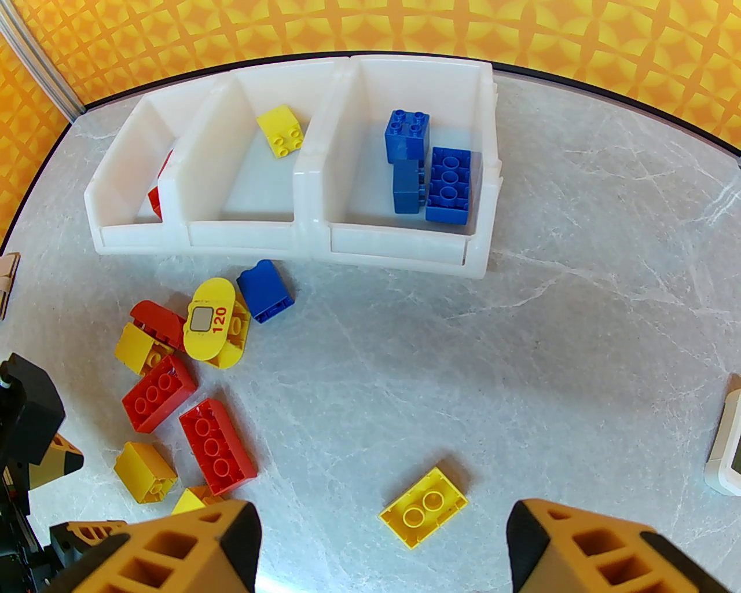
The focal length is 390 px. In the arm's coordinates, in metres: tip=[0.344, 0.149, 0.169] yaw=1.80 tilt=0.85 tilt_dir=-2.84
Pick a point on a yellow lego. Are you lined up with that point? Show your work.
Yellow lego: pixel (433, 499)
Where the gripper would land, going straight down: (398, 480)
Gap right in the picture ≈ 0.022 m
Gap up in the picture ≈ -0.012 m
Picture right, in the arm's axes = (cos(yaw), sin(yaw)) = (cos(1.80), sin(1.80)) = (-0.227, 0.974)
Picture up, in the arm's axes = (-sin(yaw), cos(yaw)) = (-0.974, -0.227)
Move = gap right × picture right + gap up × picture up = 0.022 × (-0.227, 0.974) + (-0.012) × (-0.974, -0.227) = (0.007, 0.024) m
Target = tip + move = (0.344, 0.149) + (0.007, 0.024) = (0.351, 0.173) m
Distance to move = √(0.007² + 0.024²) = 0.025 m
Lined up (within 0.02 m)? 0.025 ≥ 0.02, so no
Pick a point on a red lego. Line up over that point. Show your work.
Red lego: pixel (220, 454)
Where the gripper would land, going straight down: (398, 480)
Gap right in the picture ≈ -0.121 m
Gap up in the picture ≈ 0.013 m
Picture right, in the arm's axes = (cos(yaw), sin(yaw)) = (cos(1.80), sin(1.80)) = (-0.227, 0.974)
Picture up, in the arm's axes = (-sin(yaw), cos(yaw)) = (-0.974, -0.227)
Move = gap right × picture right + gap up × picture up = -0.121 × (-0.227, 0.974) + 0.013 × (-0.974, -0.227) = (0.015, -0.121) m
Target = tip + move = (0.344, 0.149) + (0.015, -0.121) = (0.359, 0.028) m
Distance to move = √(0.015² + (-0.121)²) = 0.122 m
Already lined up (within 0.02 m)? 0.122 ≥ 0.02, so no
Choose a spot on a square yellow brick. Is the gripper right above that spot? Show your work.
Square yellow brick: pixel (142, 470)
Where the gripper would land, going straight down: (398, 480)
Gap right in the picture ≈ -0.188 m
Gap up in the picture ≈ -0.009 m (measured in the arm's xy plane; from this camera angle, the point appears above the landing spot)
Picture right, in the arm's axes = (cos(yaw), sin(yaw)) = (cos(1.80), sin(1.80)) = (-0.227, 0.974)
Picture up, in the arm's axes = (-sin(yaw), cos(yaw)) = (-0.974, -0.227)
Move = gap right × picture right + gap up × picture up = -0.188 × (-0.227, 0.974) + (-0.009) × (-0.974, -0.227) = (0.051, -0.181) m
Target = tip + move = (0.344, 0.149) + (0.051, -0.181) = (0.395, -0.032) m
Distance to move = √(0.051² + (-0.181)²) = 0.188 m
Lined up (within 0.02 m)? 0.188 ≥ 0.02, so no
